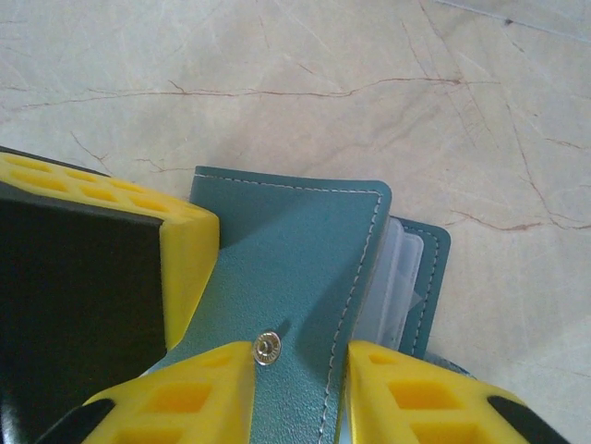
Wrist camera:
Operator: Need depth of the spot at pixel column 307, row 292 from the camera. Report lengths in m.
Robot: 0.099 m.
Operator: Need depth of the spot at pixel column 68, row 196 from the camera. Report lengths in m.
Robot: 0.072 m.
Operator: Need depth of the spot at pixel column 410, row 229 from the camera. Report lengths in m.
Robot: 0.122 m.
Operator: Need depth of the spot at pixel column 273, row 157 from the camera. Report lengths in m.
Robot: 0.128 m.
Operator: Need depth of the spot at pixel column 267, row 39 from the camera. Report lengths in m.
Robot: 0.130 m.
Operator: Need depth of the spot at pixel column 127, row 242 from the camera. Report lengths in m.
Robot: 0.075 m.
